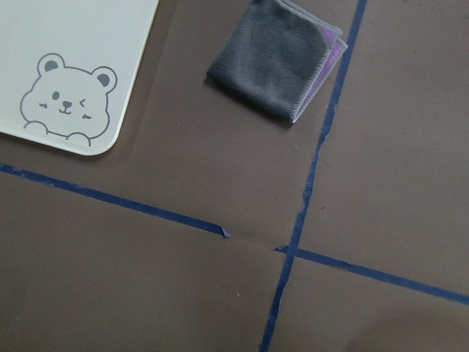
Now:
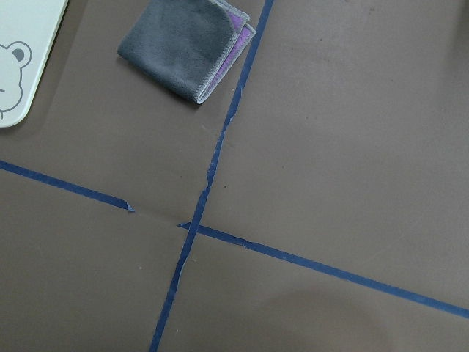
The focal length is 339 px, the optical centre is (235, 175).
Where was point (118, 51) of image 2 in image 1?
[208, 73]
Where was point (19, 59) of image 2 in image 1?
[104, 84]
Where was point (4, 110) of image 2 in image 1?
[91, 137]
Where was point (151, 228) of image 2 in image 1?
[248, 253]
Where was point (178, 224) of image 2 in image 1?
[275, 248]
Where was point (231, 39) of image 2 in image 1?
[324, 55]
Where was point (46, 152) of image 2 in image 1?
[137, 178]
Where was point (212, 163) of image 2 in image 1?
[308, 184]
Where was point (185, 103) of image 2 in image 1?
[277, 122]
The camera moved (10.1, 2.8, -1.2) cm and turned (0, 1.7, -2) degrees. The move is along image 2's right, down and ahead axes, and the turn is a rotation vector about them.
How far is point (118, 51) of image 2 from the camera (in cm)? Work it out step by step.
In image 1: (208, 73)
Lens distortion: small
Without the rotation = (208, 73) rotated by (0, -1.7, 2) degrees = (201, 72)
Parallax in x = 201 − 118 = 83 px
Pixels from centre = 201 − 235 = -34 px
Depth = (focal length × move right − pixels from centre × move ahead) ÷ parallax = (339 × 10.1 − (-34) × (-1.2)) ÷ 83 = (3423.9 − 40.8) ÷ 83 = 3383.1 ÷ 83 = 40.8 cm
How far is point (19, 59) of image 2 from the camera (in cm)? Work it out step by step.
In image 1: (104, 84)
Lens distortion: small
Without the rotation = (104, 84) rotated by (0, -1.7, 2) degrees = (96, 78)
Parallax in x = 96 − 19 = 77 px
Pixels from centre = 96 − 235 = -139 px
Depth = (focal length × move right − pixels from centre × move ahead) ÷ parallax = (339 × 10.1 − (-139) × (-1.2)) ÷ 77 = (3423.9 − 166.8) ÷ 77 = 3257.1 ÷ 77 = 42.3 cm
